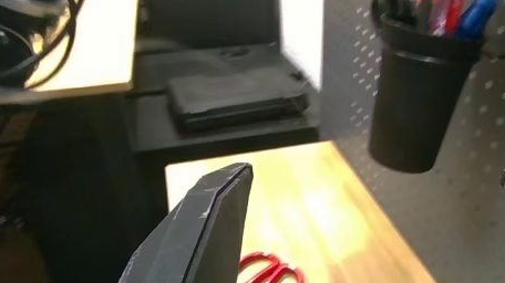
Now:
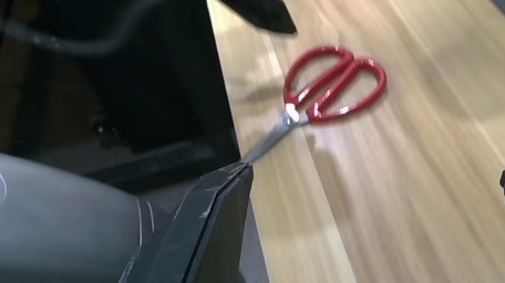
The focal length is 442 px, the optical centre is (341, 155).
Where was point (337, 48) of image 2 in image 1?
[266, 254]
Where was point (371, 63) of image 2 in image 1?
[293, 267]
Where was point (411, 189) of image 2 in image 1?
out of view
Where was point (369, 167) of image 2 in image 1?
out of view
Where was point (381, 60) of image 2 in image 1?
[301, 265]
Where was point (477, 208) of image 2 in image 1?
out of view
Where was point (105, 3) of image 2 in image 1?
[78, 194]
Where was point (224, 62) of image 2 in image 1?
hidden
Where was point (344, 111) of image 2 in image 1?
out of view
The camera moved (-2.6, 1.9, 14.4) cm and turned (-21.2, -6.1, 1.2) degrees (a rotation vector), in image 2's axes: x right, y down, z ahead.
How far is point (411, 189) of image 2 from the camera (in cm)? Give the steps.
In image 1: out of view, so can't triangulate
Depth ≈ 31.9 cm
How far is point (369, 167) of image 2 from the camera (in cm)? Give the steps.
In image 1: out of view, so can't triangulate
Depth ≈ 33.3 cm
